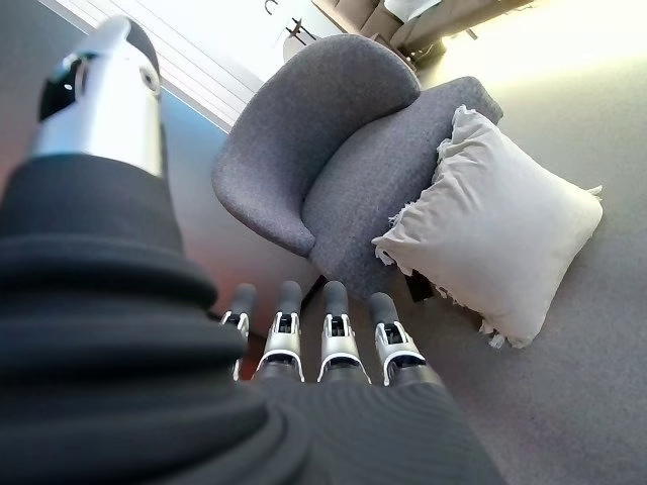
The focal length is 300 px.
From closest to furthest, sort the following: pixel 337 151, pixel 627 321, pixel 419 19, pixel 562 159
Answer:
pixel 627 321, pixel 562 159, pixel 337 151, pixel 419 19

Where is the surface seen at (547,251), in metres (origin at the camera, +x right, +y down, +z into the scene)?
(0.517, 0.009, 0.618)

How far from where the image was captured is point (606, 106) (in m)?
0.80

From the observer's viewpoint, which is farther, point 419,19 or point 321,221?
point 419,19

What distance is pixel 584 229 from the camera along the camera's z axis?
617 mm

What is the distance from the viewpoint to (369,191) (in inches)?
31.79

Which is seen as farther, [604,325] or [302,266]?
[302,266]

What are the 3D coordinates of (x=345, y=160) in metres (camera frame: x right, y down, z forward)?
(0.172, -0.307, 1.066)

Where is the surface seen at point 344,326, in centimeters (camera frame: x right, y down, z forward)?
(2.4, 4.0, 14.9)

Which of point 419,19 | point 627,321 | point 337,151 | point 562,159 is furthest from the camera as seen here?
point 419,19

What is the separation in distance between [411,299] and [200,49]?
1873 millimetres

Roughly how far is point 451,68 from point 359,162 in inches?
44.73

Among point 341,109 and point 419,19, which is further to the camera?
point 419,19

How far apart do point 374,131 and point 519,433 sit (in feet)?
2.86

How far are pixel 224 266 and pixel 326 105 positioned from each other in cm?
85.4

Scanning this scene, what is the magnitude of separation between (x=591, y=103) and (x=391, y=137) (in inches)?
23.01

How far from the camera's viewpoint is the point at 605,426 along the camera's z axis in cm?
51.1

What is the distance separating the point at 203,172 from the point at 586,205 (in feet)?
4.08

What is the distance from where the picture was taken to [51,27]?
1057 mm

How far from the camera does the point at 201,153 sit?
1.28 m

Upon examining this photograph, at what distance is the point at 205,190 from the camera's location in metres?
1.34

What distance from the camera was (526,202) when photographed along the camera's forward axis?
60.4cm

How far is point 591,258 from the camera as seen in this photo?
660 mm
